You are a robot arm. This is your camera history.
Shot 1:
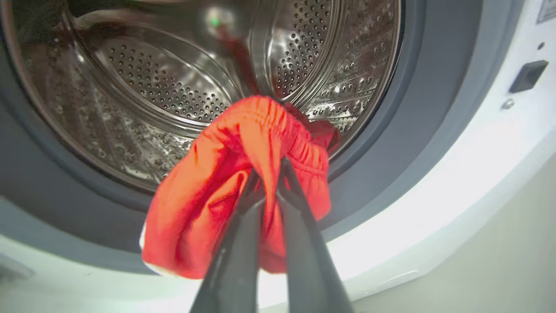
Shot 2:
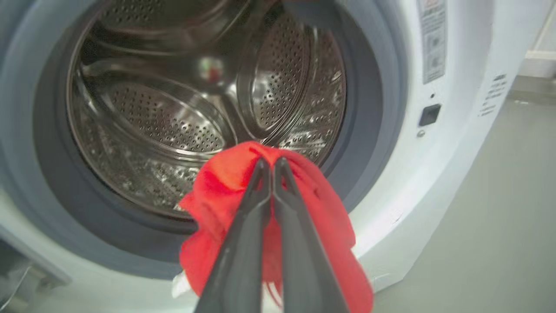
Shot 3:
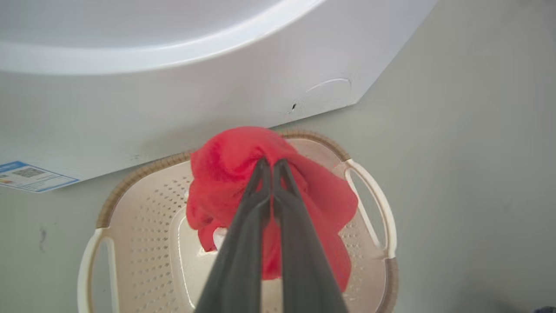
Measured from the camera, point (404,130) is 47.2 cm away.
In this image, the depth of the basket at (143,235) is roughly 28.8 cm.
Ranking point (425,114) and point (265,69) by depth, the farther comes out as point (425,114).
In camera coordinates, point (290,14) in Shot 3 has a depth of 20.6 cm.
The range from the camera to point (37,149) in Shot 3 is 25.0 cm.
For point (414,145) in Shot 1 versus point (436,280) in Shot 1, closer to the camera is point (414,145) in Shot 1.
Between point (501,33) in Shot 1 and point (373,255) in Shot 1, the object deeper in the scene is point (373,255) in Shot 1.
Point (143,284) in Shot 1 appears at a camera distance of 23.0 cm.
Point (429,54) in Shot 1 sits 17.7 cm from the camera.
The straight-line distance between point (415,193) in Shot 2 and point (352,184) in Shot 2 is 9.2 cm.
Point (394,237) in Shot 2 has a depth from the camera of 32.0 cm.
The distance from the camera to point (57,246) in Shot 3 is 34.3 cm.
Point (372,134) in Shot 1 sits 25.9 cm from the camera.
